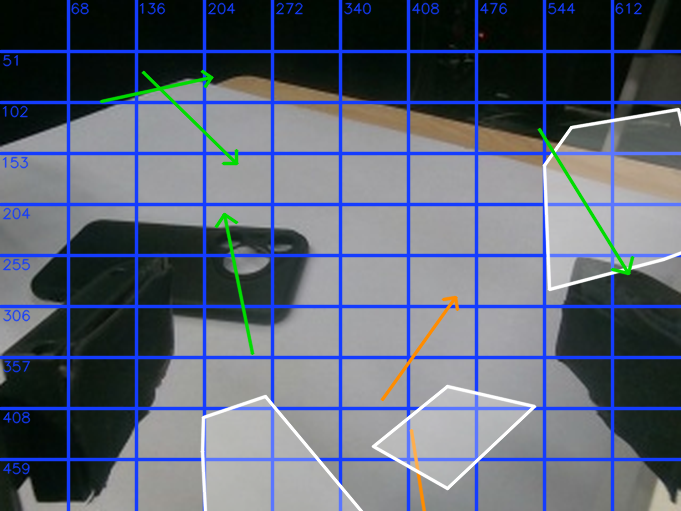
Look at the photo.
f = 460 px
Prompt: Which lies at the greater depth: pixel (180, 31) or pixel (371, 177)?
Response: pixel (180, 31)

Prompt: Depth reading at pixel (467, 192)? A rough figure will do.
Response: 360 millimetres

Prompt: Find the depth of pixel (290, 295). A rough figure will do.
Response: 267 millimetres

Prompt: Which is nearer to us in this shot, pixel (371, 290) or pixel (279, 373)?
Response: pixel (279, 373)

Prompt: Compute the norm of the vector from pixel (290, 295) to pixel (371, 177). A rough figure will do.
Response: 154 millimetres

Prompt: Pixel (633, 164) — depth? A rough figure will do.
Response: 430 millimetres

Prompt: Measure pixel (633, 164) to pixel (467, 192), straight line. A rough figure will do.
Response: 185 millimetres

